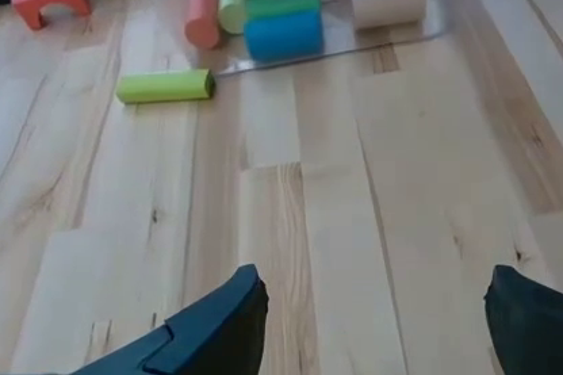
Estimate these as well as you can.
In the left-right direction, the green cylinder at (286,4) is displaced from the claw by 2in left.
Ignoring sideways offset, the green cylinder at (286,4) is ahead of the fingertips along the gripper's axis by 12in.
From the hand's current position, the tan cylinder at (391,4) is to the right.
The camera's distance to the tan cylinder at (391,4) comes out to 14in.
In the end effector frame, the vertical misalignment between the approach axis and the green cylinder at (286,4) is 4in up.
